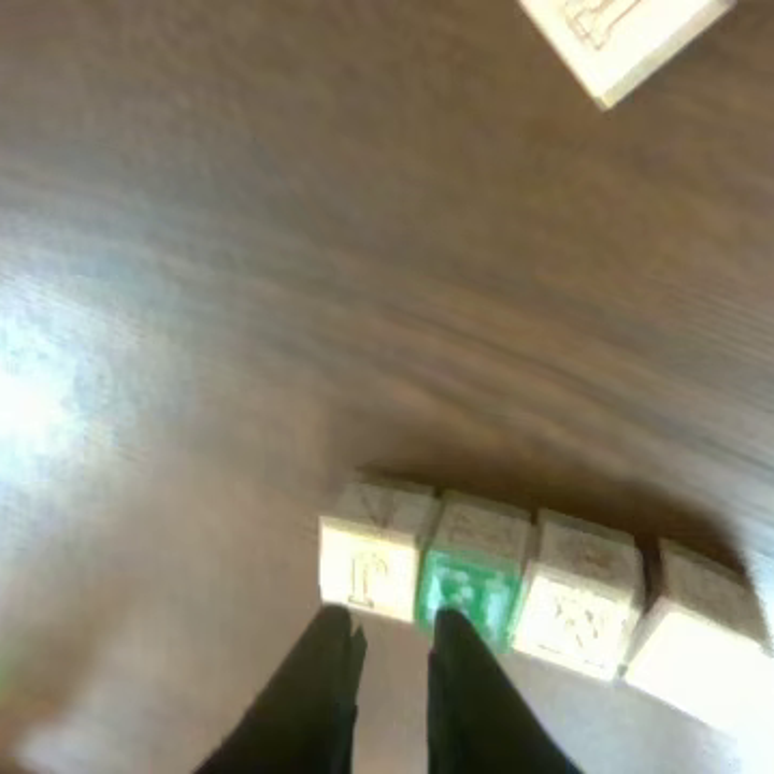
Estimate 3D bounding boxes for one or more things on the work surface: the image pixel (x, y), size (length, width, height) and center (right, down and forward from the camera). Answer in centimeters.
white wooden block: [701, 650], [3.8, 3.4, 3.0], [9.2, 7.1, 20.6] cm

